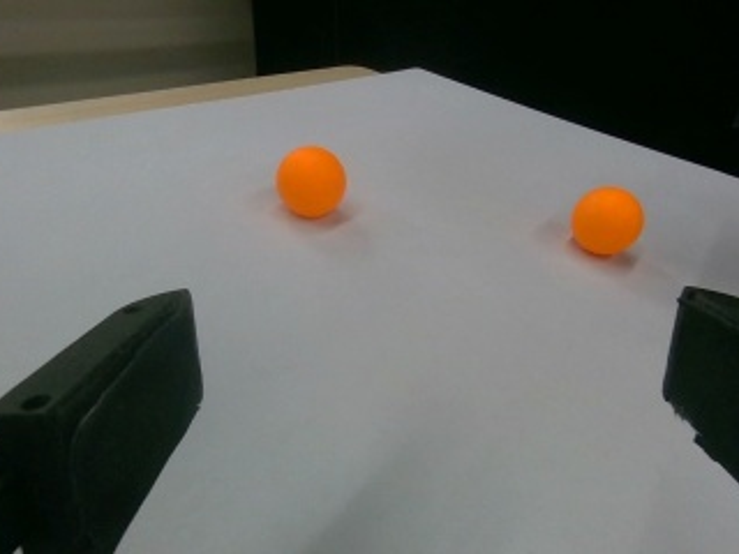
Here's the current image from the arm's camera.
Where along the depth axis is the spot at (x=372, y=206), counting from the camera?
(A) 98 cm (B) 32 cm (C) 56 cm (D) 172 cm
(B)
i need the depth for the spot at (x=95, y=61)
(A) 84 cm (B) 138 cm
(B)
Let me know the depth of the spot at (x=419, y=455).
(A) 12 cm (B) 18 cm
(B)
i need the depth for the spot at (x=105, y=130)
(A) 75 cm (B) 35 cm (C) 157 cm (D) 17 cm
(B)
What is the distance between the spot at (x=278, y=215) and the spot at (x=51, y=345), measured point to point?
(A) 22 cm (B) 35 cm (C) 14 cm (D) 9 cm
(C)
How far is the spot at (x=423, y=58) from where the picture was taken?
(A) 241 cm (B) 102 cm (C) 157 cm
(B)
Find the real distance, not the image one, between the spot at (x=105, y=130) and the spot at (x=95, y=61).
(A) 223 cm (B) 392 cm (C) 127 cm (D) 72 cm
(C)
